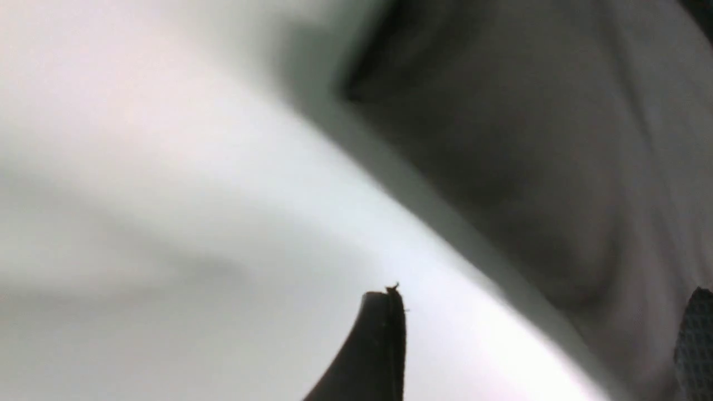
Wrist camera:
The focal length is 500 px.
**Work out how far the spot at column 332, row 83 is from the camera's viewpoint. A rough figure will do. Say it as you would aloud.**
Eighteen centimetres

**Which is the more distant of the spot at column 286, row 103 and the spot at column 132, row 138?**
The spot at column 286, row 103

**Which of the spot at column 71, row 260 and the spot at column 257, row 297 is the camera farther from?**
The spot at column 257, row 297

